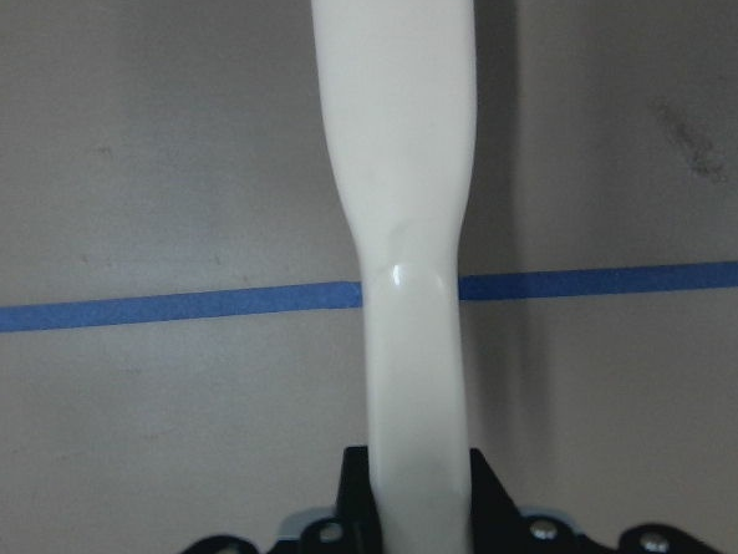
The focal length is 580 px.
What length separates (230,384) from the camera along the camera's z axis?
22.5cm

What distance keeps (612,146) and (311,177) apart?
0.109 meters

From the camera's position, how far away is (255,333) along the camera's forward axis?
221 mm

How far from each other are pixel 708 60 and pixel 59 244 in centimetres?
24.3

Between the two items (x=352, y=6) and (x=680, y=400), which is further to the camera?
(x=680, y=400)

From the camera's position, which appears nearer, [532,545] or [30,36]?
[532,545]

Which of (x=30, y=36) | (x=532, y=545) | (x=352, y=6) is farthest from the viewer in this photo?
(x=30, y=36)

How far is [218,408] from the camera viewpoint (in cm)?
22.7

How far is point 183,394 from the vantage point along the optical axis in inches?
8.87

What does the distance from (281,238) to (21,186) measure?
0.313 ft

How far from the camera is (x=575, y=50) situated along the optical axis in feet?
0.661

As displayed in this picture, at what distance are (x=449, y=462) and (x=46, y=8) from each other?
19.8 cm

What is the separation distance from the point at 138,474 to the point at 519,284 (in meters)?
0.168

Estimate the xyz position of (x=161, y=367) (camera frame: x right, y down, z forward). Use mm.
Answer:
(-80, 35, 223)

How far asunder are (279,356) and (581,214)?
0.410 feet

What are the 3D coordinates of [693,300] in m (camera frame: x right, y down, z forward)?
(0.123, 0.009, 0.219)

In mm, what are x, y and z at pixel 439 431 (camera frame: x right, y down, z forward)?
(16, 35, 130)

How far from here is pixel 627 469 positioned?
23.2 cm

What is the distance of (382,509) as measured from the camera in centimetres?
13.0

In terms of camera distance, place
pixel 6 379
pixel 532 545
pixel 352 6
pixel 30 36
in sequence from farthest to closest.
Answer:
pixel 6 379, pixel 30 36, pixel 352 6, pixel 532 545

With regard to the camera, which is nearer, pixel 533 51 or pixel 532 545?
pixel 532 545

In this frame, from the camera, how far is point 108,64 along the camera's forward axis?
20.1cm

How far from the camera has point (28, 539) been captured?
0.779 ft
